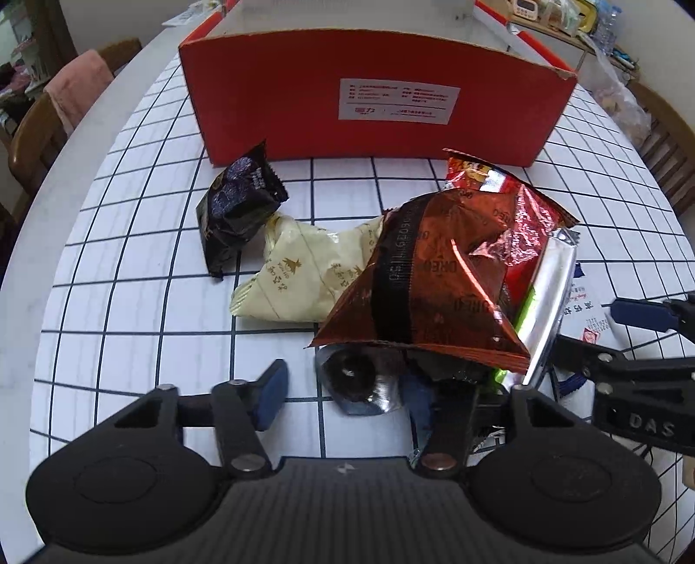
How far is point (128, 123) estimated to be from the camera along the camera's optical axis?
27.5cm

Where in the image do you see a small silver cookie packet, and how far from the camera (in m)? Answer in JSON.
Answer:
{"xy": [361, 382], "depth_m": 0.152}

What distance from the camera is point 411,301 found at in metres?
0.114

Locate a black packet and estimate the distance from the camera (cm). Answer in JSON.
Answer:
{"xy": [239, 208], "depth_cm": 16.1}

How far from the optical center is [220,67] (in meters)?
0.156

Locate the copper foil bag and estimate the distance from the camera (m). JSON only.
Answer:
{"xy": [435, 282], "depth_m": 0.110}

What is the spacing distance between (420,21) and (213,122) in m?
0.288

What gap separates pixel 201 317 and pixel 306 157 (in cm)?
14.5

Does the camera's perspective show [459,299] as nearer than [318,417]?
Yes

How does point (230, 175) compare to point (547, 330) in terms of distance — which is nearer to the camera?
point (547, 330)

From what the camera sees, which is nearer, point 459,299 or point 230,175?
point 459,299

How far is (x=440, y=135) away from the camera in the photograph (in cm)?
22.2

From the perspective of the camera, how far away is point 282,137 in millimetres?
218

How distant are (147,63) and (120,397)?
51.7 cm

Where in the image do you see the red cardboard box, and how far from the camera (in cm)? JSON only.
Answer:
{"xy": [378, 96], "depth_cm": 18.7}

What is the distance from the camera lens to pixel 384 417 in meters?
0.159

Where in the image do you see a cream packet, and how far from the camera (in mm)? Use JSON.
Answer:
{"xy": [304, 278], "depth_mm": 156}

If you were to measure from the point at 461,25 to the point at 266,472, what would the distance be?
1.496 ft

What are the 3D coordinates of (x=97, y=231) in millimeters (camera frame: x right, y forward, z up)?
(-201, 208, 47)

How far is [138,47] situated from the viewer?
47.5 cm

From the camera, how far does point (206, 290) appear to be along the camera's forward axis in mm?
188

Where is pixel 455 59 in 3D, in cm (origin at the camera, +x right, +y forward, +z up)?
(6.9, 15.7, 14.3)
